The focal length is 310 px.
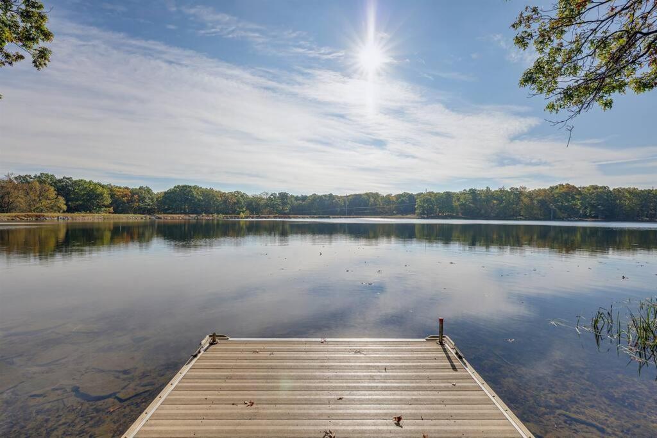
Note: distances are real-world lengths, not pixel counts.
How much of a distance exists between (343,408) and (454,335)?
873 cm

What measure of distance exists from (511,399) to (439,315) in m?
7.56

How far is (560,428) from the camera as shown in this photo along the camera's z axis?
25.9ft

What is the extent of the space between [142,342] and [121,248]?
36.0 metres

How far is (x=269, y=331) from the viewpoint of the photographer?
14.2 metres

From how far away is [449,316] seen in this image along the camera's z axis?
16.5 m

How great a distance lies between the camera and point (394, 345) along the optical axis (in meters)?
10.8

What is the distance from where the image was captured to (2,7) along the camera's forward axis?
46.9 feet

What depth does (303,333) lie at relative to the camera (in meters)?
13.9

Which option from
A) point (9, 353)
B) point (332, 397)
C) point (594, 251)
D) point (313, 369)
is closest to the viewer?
point (332, 397)

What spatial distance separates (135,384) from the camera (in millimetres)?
9555

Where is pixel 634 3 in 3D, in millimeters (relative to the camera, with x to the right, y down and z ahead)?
(10599, -7474, 10797)

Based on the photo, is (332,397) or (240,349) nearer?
(332,397)

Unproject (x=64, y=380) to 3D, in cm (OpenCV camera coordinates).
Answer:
(-831, 509, 980)

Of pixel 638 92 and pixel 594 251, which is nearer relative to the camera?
pixel 638 92

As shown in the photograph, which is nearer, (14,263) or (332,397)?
(332,397)

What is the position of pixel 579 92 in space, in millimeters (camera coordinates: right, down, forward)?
(10492, -5306, 13008)

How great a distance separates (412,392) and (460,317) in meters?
9.92

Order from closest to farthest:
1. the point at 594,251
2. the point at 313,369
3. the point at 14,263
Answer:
the point at 313,369, the point at 14,263, the point at 594,251

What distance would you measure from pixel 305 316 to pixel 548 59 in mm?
16319

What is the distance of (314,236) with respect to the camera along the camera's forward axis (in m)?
67.0

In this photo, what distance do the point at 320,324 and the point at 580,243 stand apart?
57.9m

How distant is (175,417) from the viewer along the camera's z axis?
22.0 feet
